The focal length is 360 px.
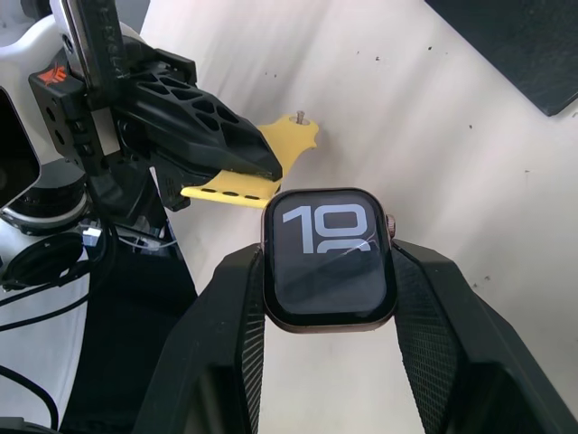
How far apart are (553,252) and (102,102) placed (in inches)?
6.28

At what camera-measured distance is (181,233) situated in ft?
1.06

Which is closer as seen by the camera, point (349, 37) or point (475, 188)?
point (475, 188)

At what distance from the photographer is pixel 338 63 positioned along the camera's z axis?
0.20m

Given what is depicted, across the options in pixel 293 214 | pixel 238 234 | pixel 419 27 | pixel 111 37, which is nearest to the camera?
pixel 293 214

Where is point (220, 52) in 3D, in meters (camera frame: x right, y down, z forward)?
(-0.063, -0.155, 0.338)

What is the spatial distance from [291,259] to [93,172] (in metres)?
0.10

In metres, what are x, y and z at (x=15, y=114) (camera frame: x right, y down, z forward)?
(-0.105, -0.039, 0.137)

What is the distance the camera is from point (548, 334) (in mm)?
103

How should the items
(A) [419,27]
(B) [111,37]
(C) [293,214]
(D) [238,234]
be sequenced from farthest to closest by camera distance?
(D) [238,234] → (A) [419,27] → (B) [111,37] → (C) [293,214]

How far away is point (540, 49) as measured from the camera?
0.385ft

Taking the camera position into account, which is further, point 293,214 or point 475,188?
point 475,188

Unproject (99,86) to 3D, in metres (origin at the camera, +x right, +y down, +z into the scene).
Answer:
(-0.068, -0.047, 0.129)

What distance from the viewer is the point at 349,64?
0.19 m

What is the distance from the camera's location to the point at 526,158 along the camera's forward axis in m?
0.12

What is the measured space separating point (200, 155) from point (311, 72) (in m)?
0.13

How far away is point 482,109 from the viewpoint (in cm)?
13.2

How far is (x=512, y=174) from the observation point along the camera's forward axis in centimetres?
11.9

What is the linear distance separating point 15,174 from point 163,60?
0.252 feet

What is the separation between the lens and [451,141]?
139 millimetres

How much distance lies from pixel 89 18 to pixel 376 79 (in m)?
0.12

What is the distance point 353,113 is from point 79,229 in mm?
270

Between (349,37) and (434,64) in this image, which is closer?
(434,64)
